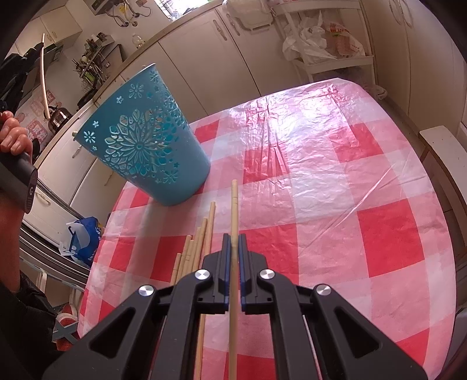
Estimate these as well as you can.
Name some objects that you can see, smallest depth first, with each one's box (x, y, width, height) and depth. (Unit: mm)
1. blue bucket: [75, 64, 135, 142]; 148 mm
2. white cabinet: [216, 6, 84, 90]; 688 mm
3. white cabinet: [160, 9, 100, 106]; 719 mm
4. white cabinet: [95, 75, 30, 31]; 848 mm
5. white cabinet: [70, 159, 56, 67]; 1003 mm
6. white cabinet: [121, 43, 86, 80]; 1042 mm

